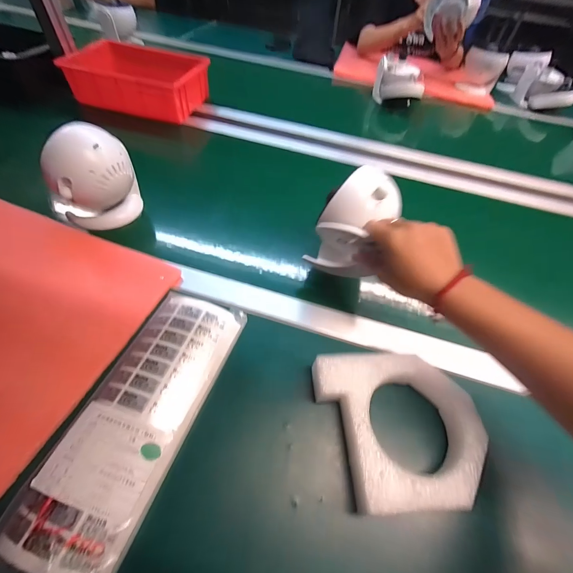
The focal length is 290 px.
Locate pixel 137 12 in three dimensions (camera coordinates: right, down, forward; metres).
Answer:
(-0.685, -1.265, 1.330)

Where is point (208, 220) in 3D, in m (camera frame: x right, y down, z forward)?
(-0.192, -0.164, 0.715)

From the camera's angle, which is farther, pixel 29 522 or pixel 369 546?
pixel 369 546

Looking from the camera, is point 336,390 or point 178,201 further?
point 178,201

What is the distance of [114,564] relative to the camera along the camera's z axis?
239mm

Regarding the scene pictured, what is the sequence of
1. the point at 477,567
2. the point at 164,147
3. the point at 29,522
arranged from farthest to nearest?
the point at 164,147
the point at 477,567
the point at 29,522

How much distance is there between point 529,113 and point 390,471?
1.230 metres

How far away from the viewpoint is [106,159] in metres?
0.415

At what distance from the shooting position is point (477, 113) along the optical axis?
3.269 ft

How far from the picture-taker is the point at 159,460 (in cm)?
27.6

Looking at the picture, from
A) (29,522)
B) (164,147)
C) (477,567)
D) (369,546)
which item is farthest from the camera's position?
(164,147)

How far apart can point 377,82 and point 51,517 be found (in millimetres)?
1120

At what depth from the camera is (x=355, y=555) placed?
36.8 centimetres

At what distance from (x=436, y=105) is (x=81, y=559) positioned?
4.352 ft

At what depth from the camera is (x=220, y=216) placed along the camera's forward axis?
2.396 ft

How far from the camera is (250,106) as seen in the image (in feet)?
3.886

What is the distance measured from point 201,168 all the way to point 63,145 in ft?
1.112

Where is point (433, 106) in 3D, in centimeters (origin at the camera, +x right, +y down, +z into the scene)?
(50.9, -62.5, 100.1)

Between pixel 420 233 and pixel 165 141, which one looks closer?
pixel 420 233

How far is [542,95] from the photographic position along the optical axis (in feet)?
3.010

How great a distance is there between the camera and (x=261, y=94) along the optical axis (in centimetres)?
116.5

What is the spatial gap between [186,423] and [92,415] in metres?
0.089

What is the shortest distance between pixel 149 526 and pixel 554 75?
1.472 m
